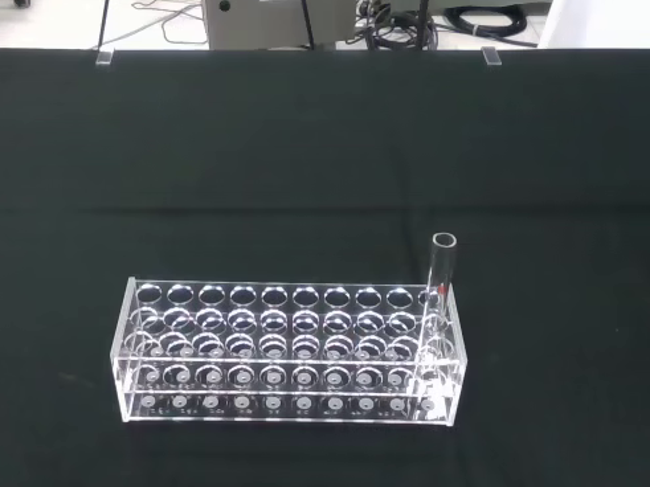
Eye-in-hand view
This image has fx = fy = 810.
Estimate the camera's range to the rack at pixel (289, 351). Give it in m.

0.595 meters

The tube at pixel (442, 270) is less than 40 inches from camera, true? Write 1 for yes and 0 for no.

1

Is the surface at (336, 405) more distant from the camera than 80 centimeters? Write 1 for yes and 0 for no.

0

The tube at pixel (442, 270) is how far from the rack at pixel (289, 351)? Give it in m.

0.128 meters

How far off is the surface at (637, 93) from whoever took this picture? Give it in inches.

39.7 inches

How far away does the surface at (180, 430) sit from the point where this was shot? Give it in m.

0.598 meters

